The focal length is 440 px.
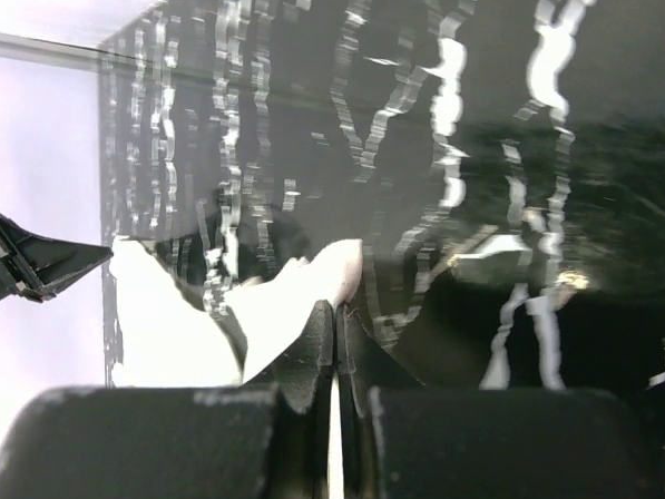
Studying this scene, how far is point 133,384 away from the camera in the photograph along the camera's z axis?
533 millimetres

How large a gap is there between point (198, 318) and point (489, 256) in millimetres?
261

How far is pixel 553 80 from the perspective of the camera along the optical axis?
110 millimetres

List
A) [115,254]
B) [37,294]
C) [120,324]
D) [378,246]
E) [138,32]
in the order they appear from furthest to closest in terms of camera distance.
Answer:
1. [120,324]
2. [115,254]
3. [37,294]
4. [138,32]
5. [378,246]

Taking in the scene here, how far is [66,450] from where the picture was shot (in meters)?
0.031

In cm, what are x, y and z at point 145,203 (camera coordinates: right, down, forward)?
(-19.7, -4.9, 46.2)

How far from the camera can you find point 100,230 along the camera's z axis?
70.8cm

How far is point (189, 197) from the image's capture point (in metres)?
0.347

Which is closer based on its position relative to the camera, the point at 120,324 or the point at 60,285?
the point at 60,285

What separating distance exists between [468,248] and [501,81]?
0.049 metres

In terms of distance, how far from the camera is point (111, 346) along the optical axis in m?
0.701

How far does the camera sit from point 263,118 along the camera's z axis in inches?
9.41

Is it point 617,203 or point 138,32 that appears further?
point 138,32

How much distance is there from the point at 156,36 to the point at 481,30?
0.362 meters

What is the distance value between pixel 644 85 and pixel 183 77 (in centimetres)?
32.6

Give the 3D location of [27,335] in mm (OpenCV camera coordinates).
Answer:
(-510, 144, 730)

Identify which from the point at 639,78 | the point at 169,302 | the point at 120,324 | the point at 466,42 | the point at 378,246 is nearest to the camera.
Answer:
the point at 639,78

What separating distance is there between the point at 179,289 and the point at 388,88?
282 mm

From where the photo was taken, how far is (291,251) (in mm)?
222

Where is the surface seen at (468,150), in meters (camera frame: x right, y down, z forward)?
(0.042, -0.030, 0.132)

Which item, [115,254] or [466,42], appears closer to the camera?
[466,42]

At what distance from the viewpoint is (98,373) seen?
0.803 metres

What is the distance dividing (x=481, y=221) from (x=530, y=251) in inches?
0.70
